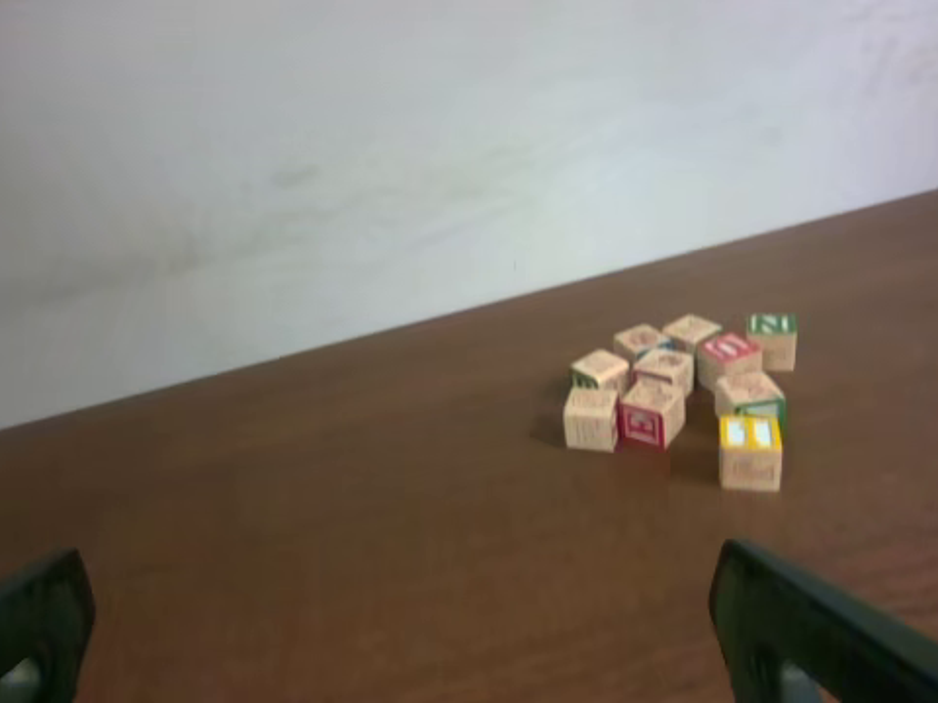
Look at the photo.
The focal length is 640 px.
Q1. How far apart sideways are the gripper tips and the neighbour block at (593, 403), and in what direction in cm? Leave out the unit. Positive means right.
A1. 12.1

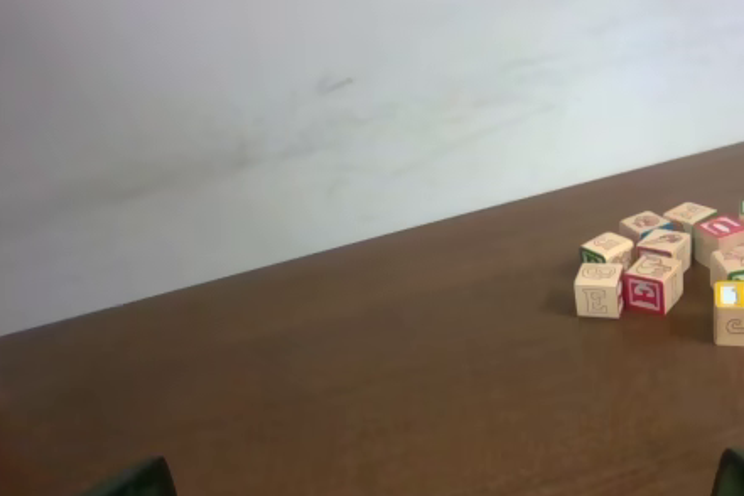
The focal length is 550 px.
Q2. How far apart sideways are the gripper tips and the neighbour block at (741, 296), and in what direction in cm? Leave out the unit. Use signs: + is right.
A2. 18.4

